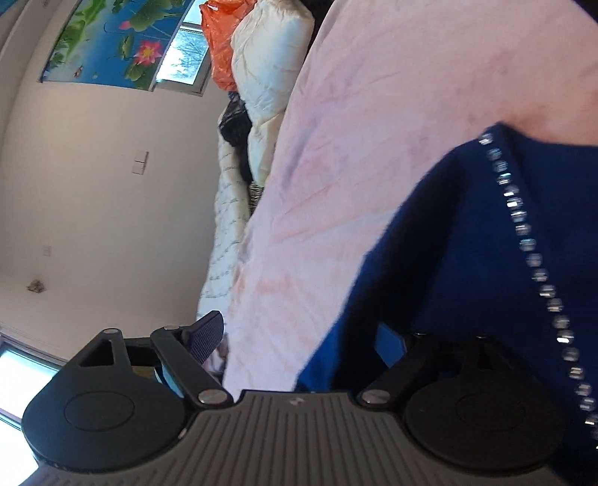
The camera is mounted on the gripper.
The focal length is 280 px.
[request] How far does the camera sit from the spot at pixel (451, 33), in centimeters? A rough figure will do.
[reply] About 13 centimeters.
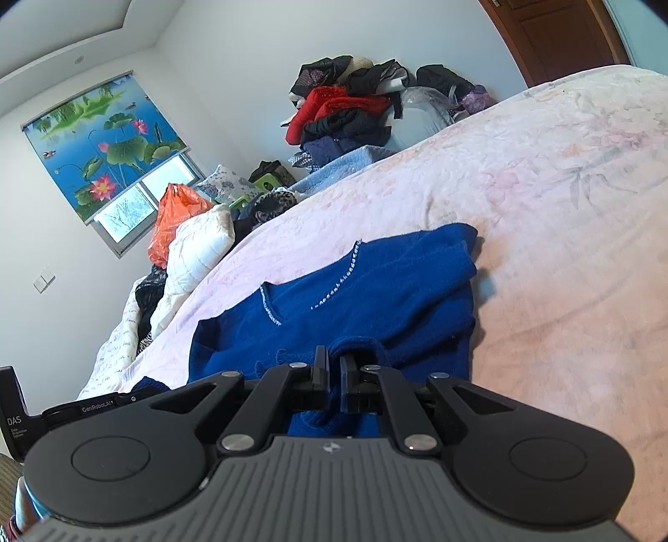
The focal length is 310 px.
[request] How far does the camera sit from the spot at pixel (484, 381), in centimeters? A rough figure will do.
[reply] About 18 centimeters.
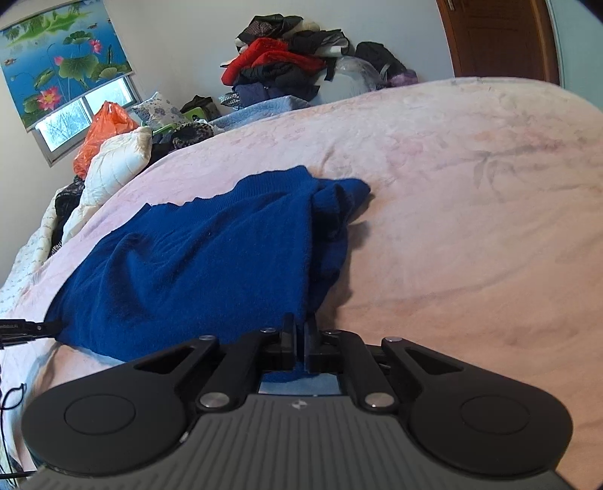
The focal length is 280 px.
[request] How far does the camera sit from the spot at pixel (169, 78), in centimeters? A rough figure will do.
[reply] About 243 centimeters.
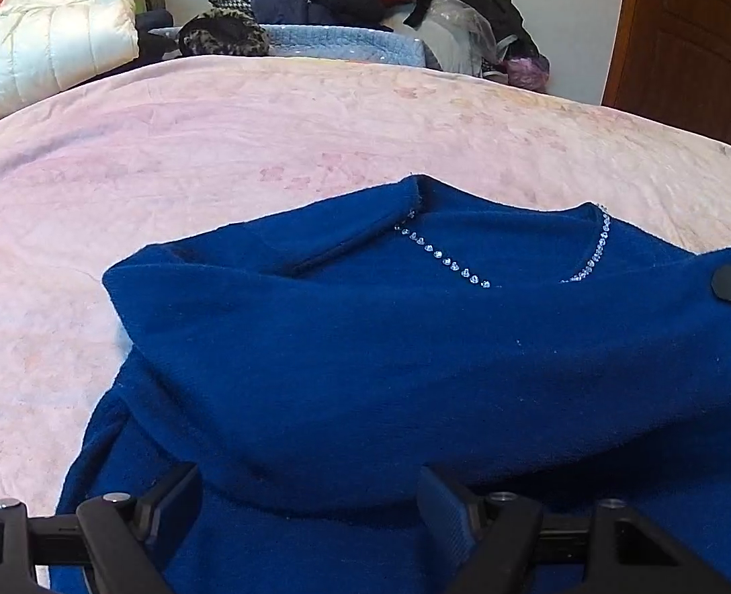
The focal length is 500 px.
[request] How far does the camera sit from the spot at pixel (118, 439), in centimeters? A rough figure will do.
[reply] About 16 centimeters.
